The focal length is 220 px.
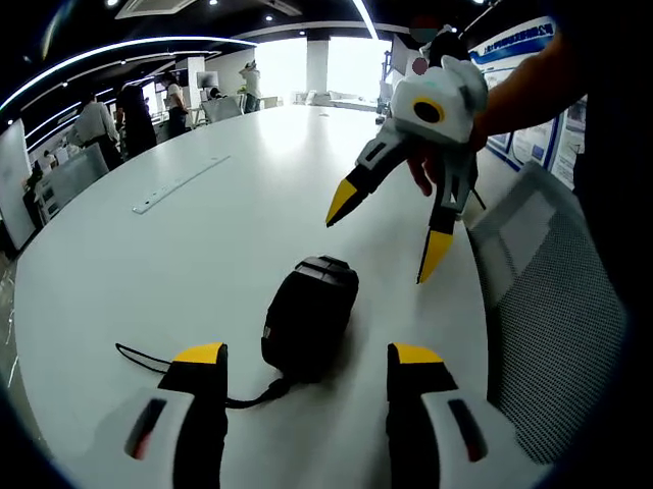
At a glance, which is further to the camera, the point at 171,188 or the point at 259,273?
the point at 171,188

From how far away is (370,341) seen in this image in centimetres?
17.8

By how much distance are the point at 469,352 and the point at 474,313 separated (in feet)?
0.184

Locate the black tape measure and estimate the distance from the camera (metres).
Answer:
(308, 311), 0.115 metres

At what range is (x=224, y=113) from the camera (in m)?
1.817

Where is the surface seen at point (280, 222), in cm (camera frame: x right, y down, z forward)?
(-5.6, -3.4, 30.2)

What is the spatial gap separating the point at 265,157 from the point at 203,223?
0.296 metres

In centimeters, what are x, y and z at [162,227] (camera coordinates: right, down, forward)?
(-25.7, -3.0, 28.2)

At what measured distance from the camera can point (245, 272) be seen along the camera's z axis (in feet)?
0.758

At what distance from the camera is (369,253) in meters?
0.264

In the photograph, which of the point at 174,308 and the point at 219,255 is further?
the point at 219,255

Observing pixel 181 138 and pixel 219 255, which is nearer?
pixel 219 255

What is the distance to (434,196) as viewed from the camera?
1.333 feet

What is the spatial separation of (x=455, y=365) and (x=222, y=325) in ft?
0.761

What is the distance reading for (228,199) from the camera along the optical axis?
0.346m

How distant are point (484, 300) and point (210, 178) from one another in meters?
0.555

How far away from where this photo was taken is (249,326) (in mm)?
183

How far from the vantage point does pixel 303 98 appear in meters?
4.747
